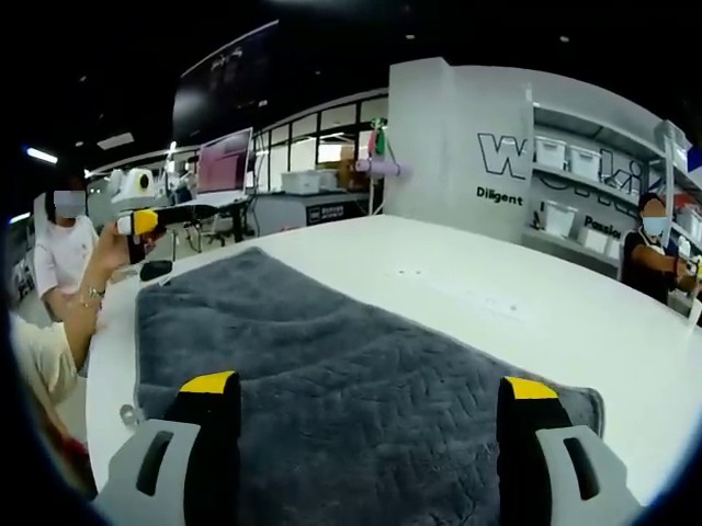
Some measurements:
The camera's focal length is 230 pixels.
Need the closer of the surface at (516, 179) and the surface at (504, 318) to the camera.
surface at (504, 318)
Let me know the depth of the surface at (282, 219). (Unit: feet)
8.1
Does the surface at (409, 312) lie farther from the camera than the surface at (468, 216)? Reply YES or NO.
NO
